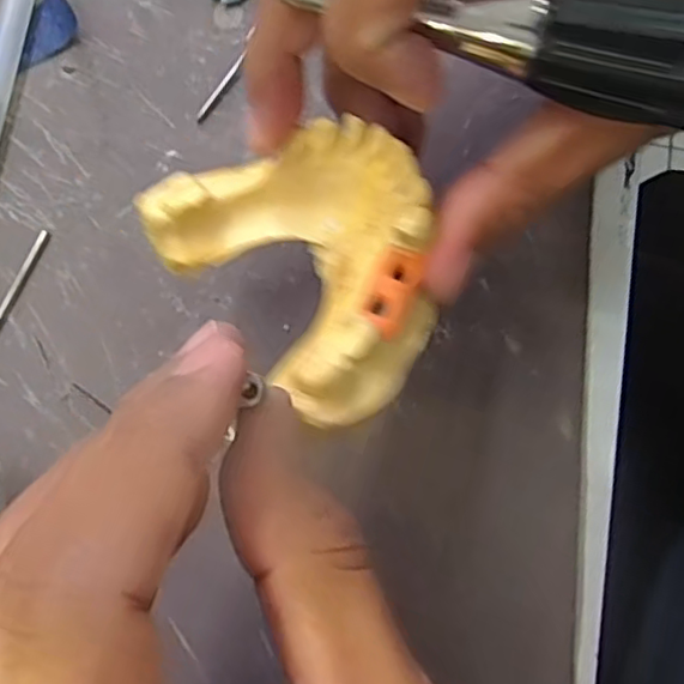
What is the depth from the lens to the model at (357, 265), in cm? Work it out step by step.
Edges: (169, 175), (377, 412)
Actual size parallel to the image plane ≈ 7.2 cm
Size in the image = √((377 - 169)² + (412 - 175)²) = 315 px
Focal length ≈ 730 px
Distance from the camera = focal length · actual size / size in the image = 730 · 7.2 / 315 = 16.7 cm
